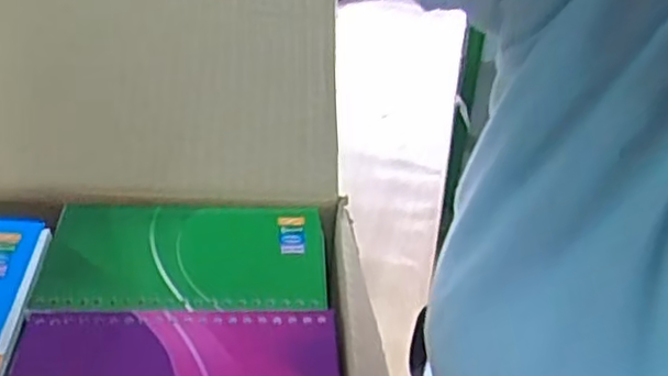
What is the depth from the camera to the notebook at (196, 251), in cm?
35.9
